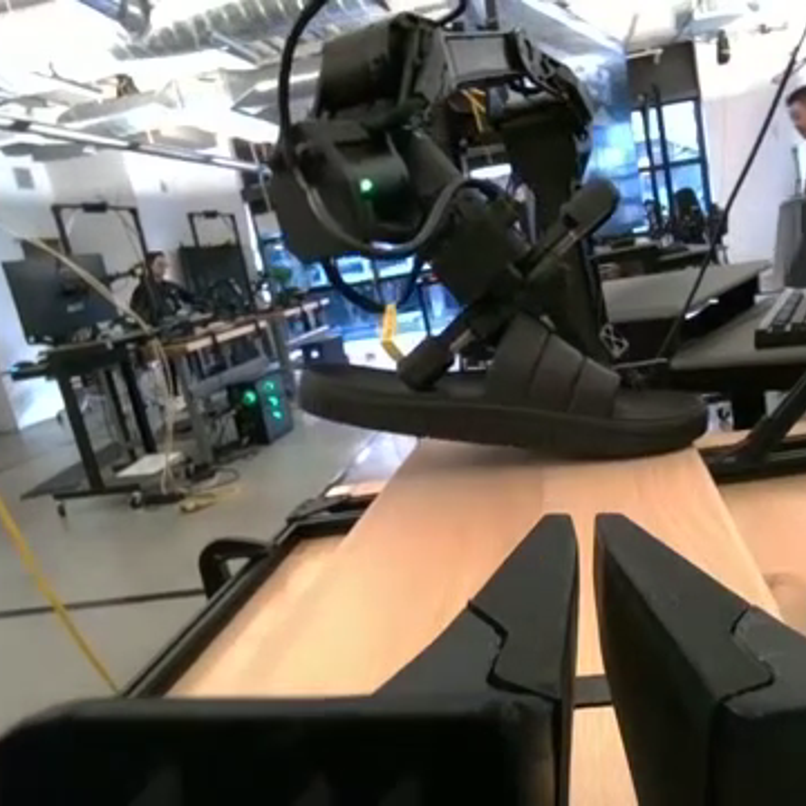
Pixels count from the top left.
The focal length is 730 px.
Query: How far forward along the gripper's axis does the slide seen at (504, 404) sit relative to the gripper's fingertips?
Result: about 32.7 cm
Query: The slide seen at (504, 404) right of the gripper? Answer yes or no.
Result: no
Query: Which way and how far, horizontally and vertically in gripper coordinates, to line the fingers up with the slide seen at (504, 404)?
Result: left: 1.4 cm; down: 9.4 cm
